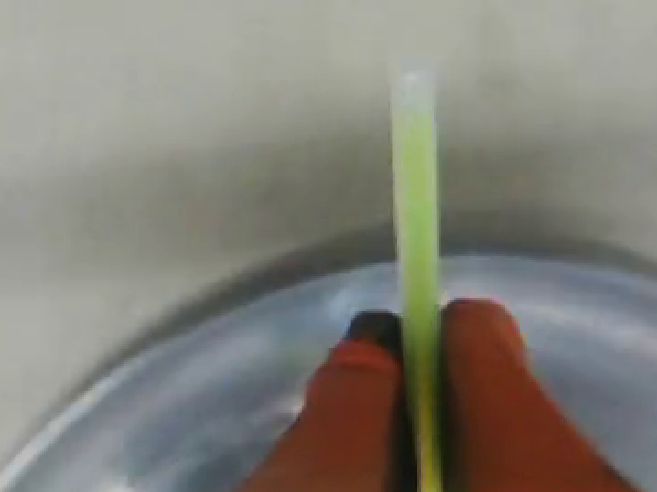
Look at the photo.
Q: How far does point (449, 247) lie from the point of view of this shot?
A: Its depth is about 0.220 m.
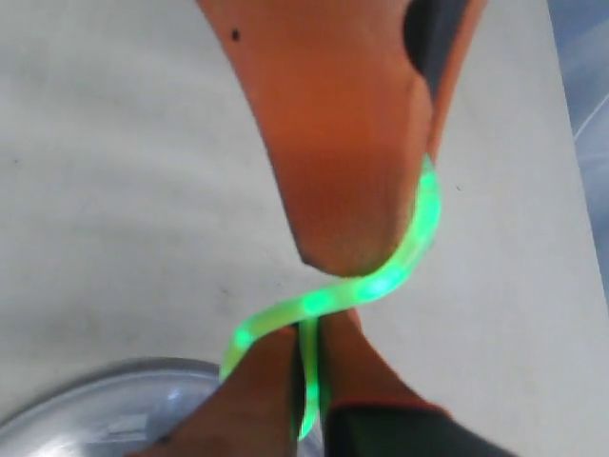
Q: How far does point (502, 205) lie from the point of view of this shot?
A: Its depth is about 0.514 m.
